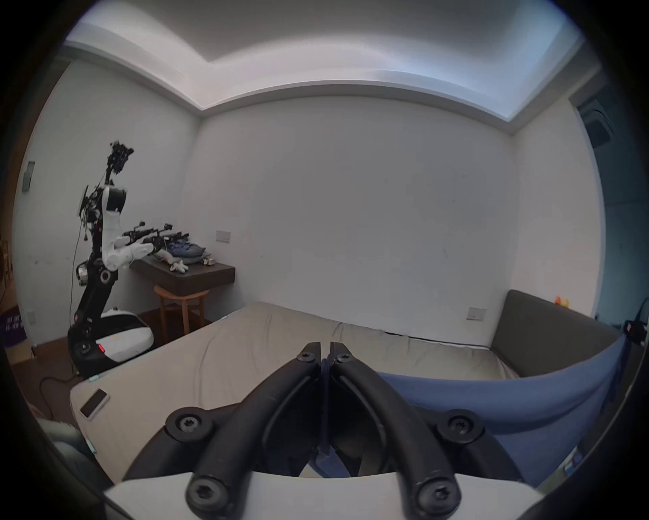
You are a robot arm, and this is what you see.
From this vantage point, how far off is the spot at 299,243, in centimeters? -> 140.2 centimeters.
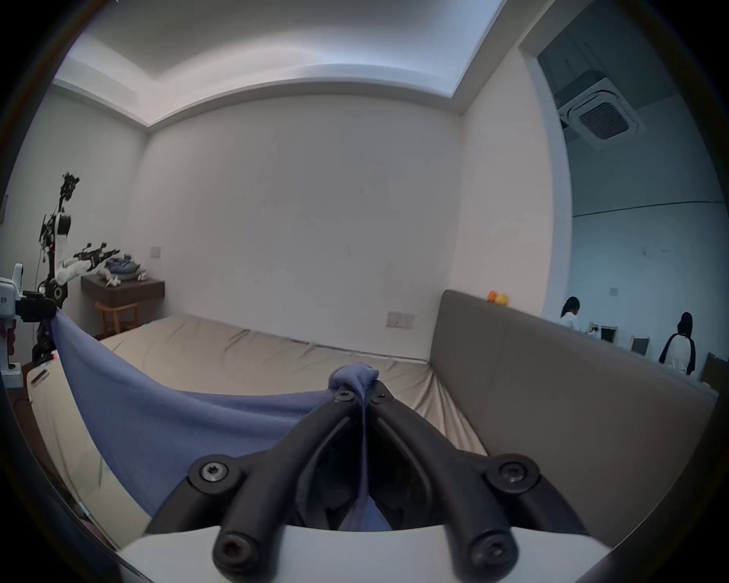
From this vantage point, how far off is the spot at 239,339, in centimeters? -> 120.1 centimeters.
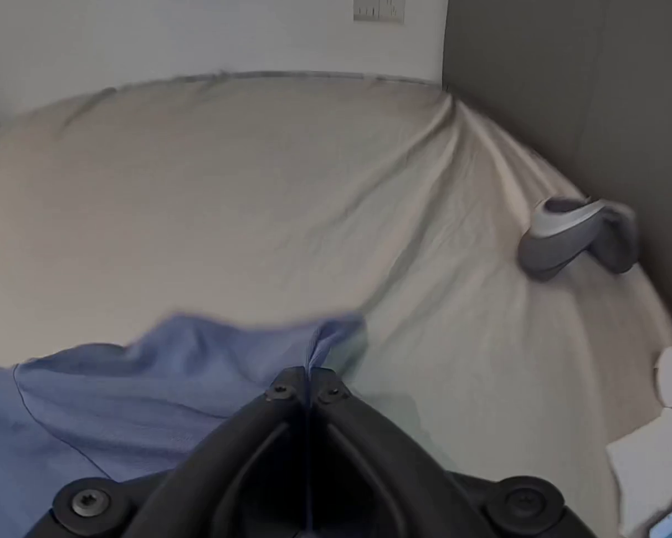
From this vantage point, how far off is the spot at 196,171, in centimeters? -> 43.2 centimeters.
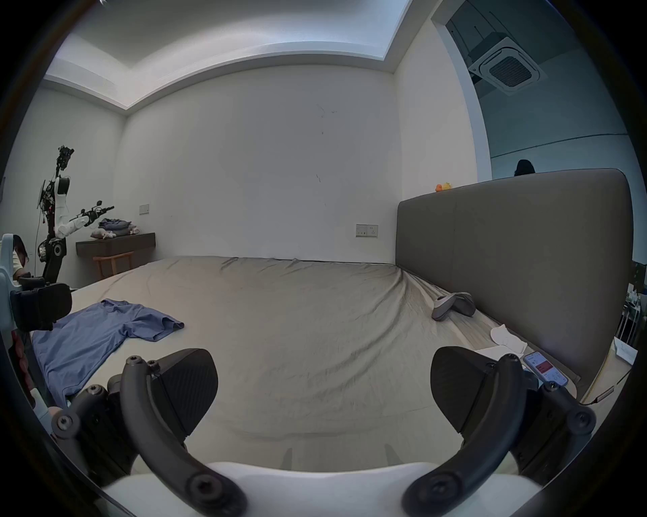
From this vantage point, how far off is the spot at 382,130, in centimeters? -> 131.2 centimeters.
